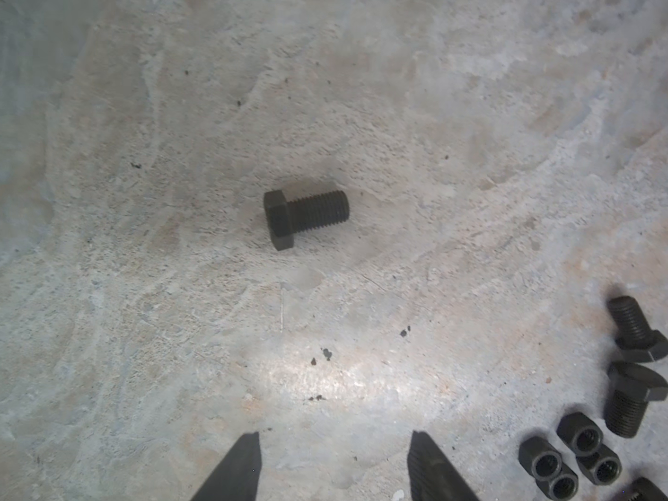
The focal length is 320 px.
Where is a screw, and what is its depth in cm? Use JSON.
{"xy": [320, 210], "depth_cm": 15.3}
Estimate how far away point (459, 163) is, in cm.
17.0
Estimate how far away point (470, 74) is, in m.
0.163
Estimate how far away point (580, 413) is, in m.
0.201
